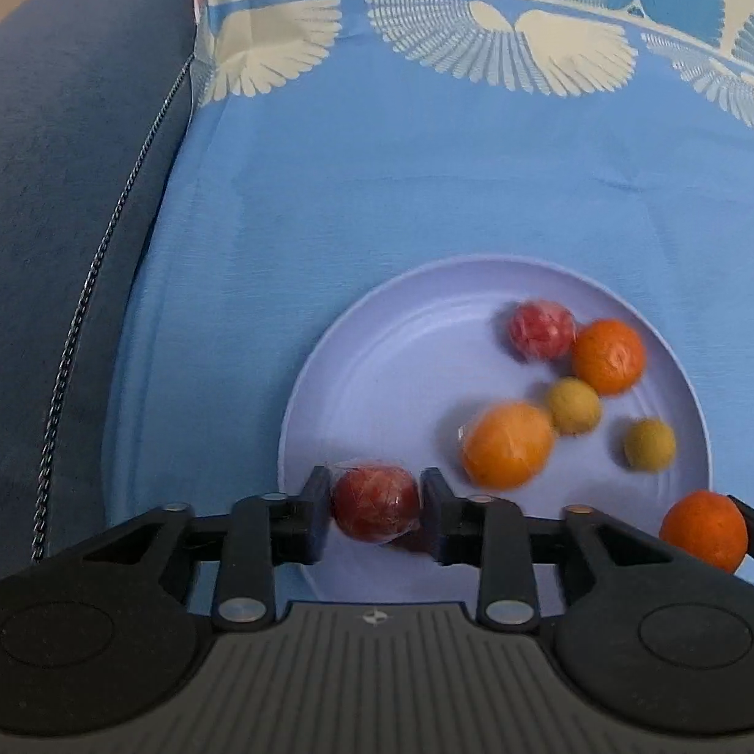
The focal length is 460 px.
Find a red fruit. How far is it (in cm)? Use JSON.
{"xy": [377, 498], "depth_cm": 12.9}
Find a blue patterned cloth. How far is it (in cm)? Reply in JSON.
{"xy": [574, 117], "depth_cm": 29.6}
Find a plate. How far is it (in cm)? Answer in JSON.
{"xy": [390, 385], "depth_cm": 21.2}
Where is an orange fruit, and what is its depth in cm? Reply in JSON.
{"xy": [608, 352], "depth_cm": 19.0}
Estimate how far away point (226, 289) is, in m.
0.24
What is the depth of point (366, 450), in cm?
20.0
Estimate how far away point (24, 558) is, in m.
0.14
